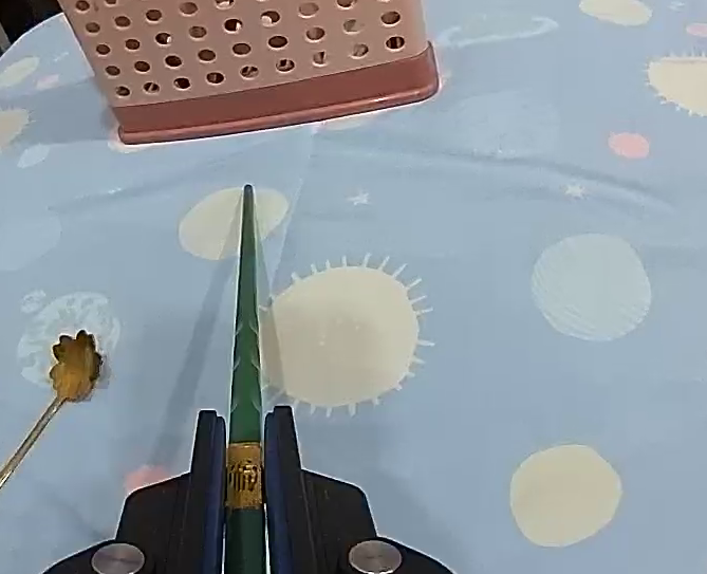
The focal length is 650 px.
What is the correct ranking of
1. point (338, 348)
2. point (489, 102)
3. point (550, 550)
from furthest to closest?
1. point (489, 102)
2. point (338, 348)
3. point (550, 550)

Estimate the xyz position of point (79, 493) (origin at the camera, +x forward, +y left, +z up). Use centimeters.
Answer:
(21.6, 9.8, -7.7)

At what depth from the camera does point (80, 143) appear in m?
0.37

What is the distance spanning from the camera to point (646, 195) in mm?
261

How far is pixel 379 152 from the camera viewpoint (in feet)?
1.01

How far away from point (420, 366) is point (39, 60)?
42.4 centimetres

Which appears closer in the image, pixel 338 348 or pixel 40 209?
pixel 338 348

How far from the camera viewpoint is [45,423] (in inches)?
9.40

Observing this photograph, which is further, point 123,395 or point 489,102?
point 489,102

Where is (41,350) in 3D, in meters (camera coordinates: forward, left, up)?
(0.265, 0.136, -0.029)

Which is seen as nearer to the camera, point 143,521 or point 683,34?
point 143,521

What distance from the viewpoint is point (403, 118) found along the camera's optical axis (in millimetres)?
322

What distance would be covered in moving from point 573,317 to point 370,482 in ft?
0.31

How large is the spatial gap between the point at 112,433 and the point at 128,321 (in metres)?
0.06

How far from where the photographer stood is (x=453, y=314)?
0.24 m

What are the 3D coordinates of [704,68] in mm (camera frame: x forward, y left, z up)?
(315, -201, 118)

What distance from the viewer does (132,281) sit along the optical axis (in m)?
0.28

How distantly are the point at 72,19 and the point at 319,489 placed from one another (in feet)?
0.98

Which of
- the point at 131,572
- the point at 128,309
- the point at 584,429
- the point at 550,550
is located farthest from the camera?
the point at 128,309

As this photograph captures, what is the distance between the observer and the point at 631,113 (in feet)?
0.97

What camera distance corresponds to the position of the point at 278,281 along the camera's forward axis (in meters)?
0.27

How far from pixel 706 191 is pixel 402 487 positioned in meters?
0.18

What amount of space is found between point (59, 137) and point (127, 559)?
367 mm
